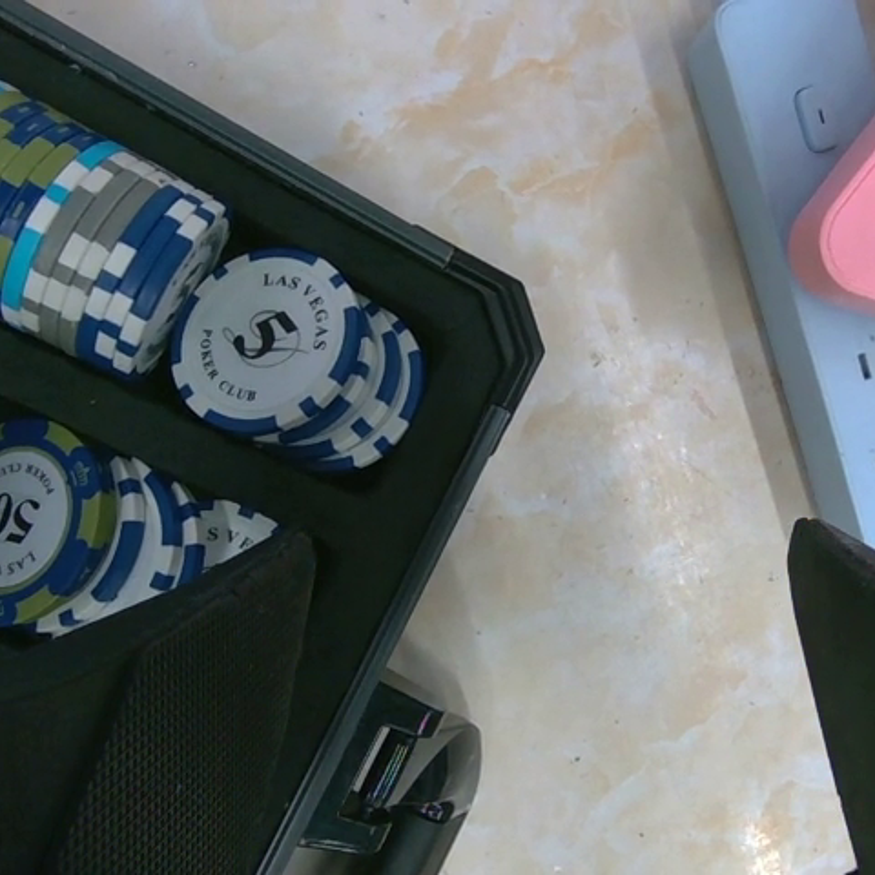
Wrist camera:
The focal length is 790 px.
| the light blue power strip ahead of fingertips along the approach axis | 133 mm |
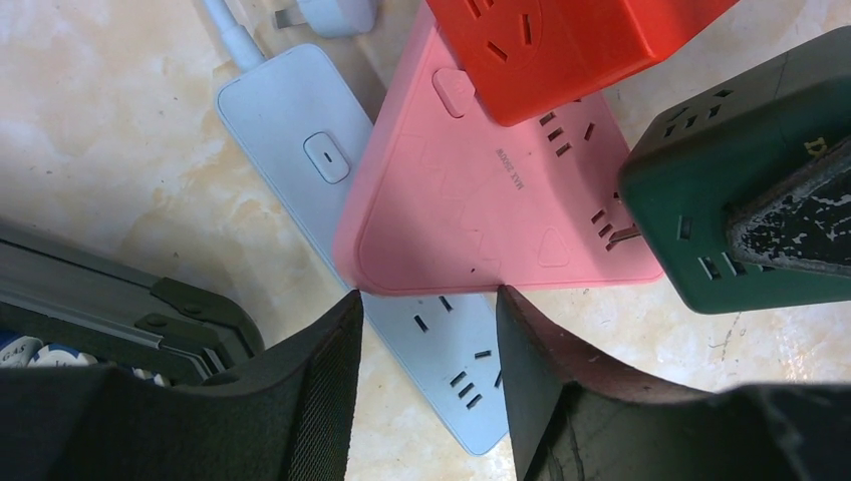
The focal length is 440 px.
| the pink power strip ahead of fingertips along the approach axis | 20 mm |
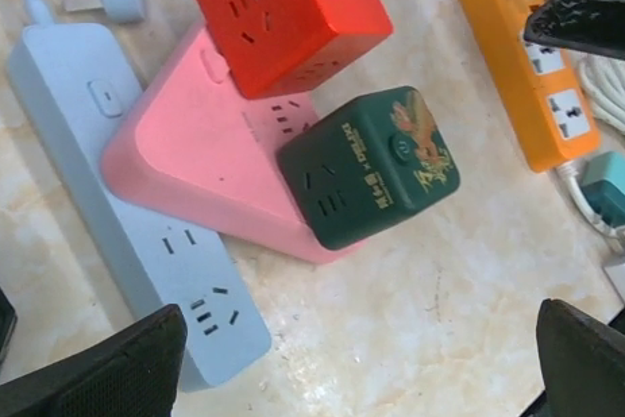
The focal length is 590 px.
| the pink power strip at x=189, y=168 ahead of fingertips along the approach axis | 96 mm |
